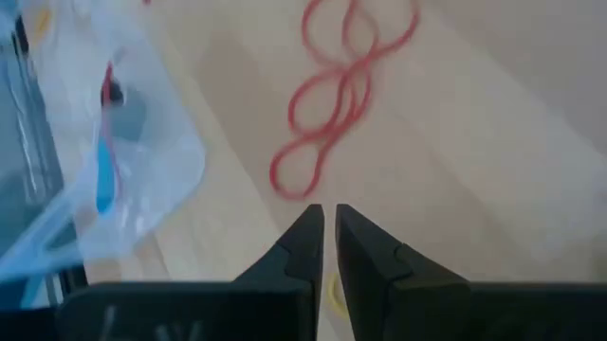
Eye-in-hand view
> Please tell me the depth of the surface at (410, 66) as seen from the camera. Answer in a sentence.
From the lens, the surface at (410, 66) is about 16.1 cm away.
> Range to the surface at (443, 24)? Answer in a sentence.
The range from the camera to the surface at (443, 24) is 15.7 cm.
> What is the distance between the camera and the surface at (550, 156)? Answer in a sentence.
Seen from the camera, the surface at (550, 156) lies at a depth of 12.7 cm.
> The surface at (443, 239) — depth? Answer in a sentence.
The camera sees the surface at (443, 239) at a depth of 14.1 cm.
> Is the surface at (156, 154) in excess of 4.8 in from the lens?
yes
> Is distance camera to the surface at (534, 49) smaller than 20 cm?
yes
